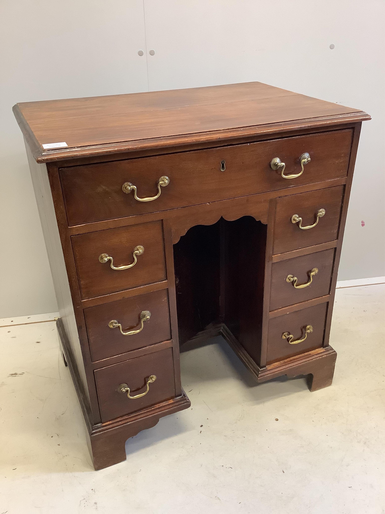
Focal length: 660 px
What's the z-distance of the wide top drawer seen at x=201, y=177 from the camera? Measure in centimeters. 139
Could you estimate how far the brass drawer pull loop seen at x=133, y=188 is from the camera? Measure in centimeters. 134
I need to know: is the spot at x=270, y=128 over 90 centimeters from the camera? yes
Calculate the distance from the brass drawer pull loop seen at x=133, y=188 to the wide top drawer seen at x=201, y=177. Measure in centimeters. 15
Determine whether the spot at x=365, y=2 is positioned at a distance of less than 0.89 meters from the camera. no
